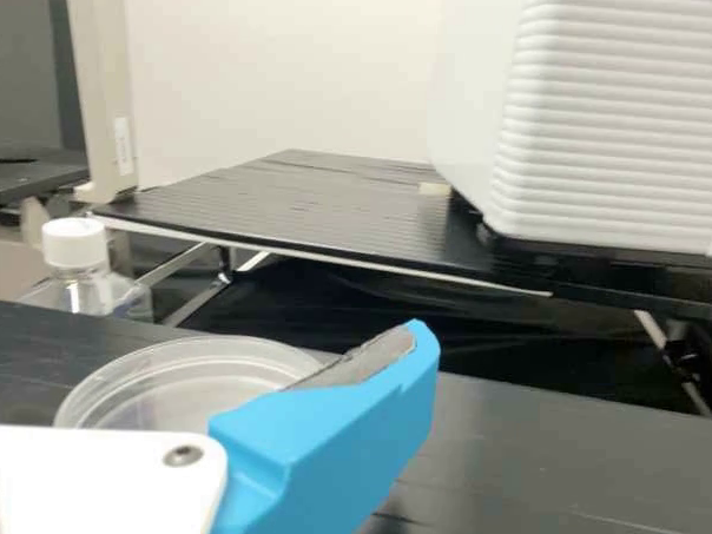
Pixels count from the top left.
viewer distance to the dish at pixel [167, 388]: 20.3cm
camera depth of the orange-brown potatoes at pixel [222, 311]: No orange-brown potatoes visible
